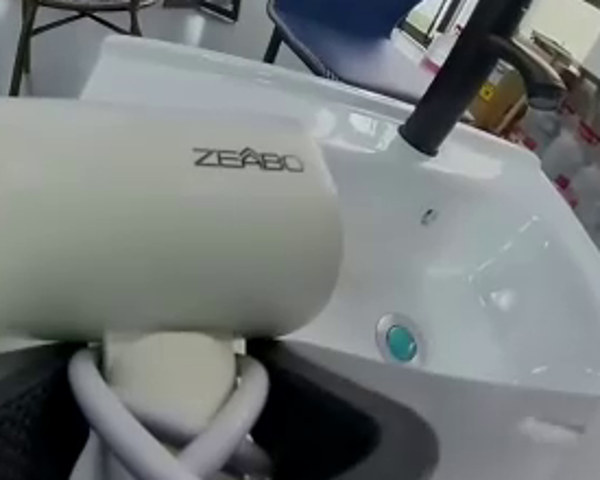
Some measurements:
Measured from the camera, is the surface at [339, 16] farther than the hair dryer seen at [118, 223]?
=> yes
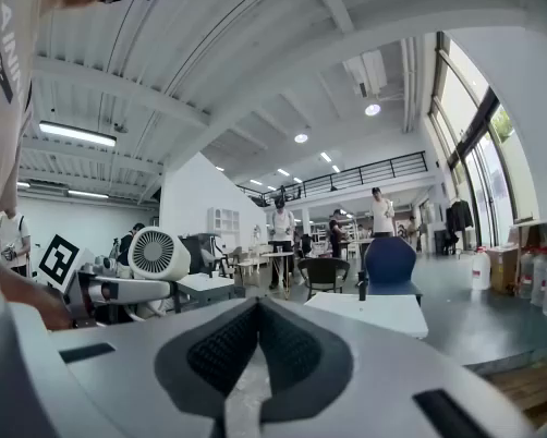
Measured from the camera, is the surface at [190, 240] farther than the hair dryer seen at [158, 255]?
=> yes
